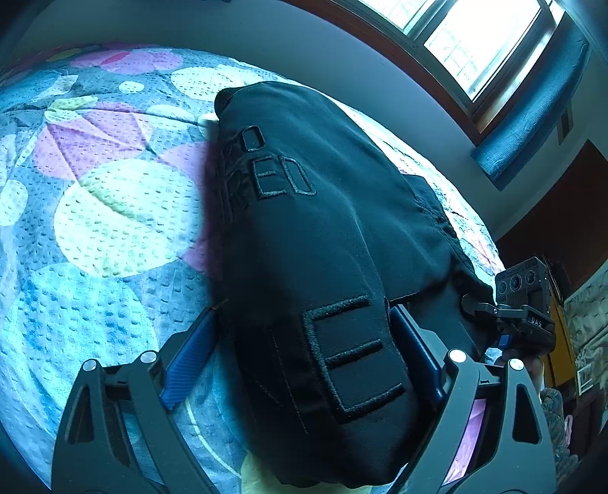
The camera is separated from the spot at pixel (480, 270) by 38.5 centimeters.
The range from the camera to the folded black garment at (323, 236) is 9.3 centimeters.
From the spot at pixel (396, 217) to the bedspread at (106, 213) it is 20.4 centimeters.
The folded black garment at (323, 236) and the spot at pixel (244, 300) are 4.0 centimeters apart.
